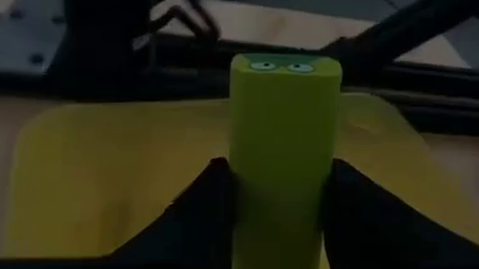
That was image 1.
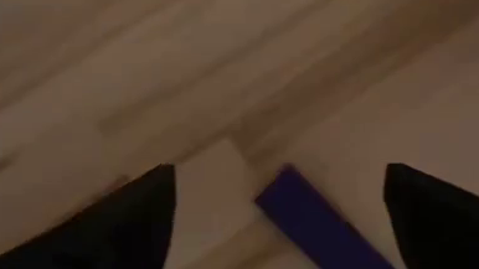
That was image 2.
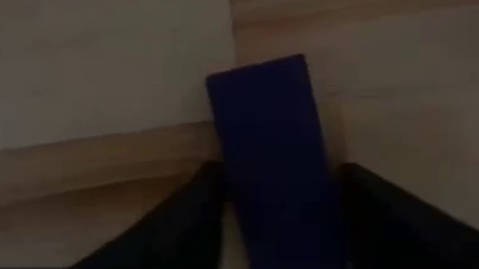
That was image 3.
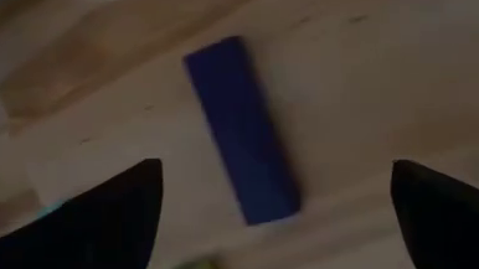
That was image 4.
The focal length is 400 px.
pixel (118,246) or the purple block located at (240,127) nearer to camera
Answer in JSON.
{"result": "pixel (118,246)"}
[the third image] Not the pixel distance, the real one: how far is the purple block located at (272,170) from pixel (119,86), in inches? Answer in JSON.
{"result_in": 1.6}
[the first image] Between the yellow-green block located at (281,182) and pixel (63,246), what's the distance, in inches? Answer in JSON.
{"result_in": 5.5}
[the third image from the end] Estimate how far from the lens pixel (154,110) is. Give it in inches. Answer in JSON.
{"result_in": 7.6}
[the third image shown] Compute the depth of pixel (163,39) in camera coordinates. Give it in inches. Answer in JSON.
{"result_in": 3.6}
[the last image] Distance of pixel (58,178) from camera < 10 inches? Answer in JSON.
{"result": true}
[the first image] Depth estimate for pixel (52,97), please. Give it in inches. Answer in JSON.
{"result_in": 10.3}
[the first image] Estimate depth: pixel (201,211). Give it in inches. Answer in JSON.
{"result_in": 3.0}
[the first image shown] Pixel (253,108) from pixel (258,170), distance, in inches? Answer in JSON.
{"result_in": 0.6}
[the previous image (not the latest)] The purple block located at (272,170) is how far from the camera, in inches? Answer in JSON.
{"result_in": 3.2}
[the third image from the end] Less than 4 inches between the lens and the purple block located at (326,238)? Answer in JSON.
{"result": false}
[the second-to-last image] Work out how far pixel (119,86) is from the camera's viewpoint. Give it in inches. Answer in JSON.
{"result_in": 3.7}
